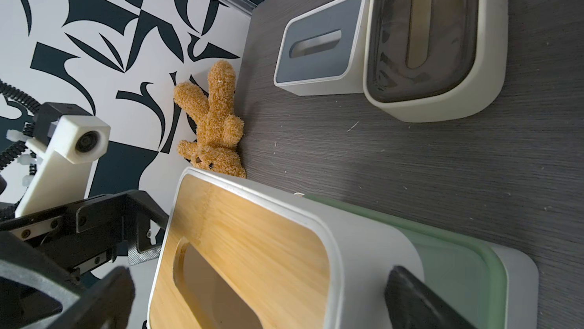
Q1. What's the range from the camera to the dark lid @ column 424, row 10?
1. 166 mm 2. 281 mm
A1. 2. 281 mm

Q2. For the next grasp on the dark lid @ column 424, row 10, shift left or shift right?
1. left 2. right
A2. 2. right

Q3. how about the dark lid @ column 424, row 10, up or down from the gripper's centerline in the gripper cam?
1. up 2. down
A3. 1. up

